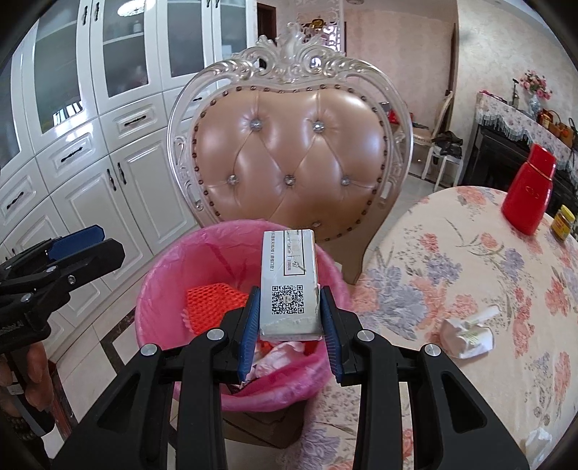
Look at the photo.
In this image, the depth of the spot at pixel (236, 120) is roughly 0.396 m.
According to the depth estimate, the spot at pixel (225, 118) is 0.395 m from the camera.
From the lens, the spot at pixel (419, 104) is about 2.696 m away.
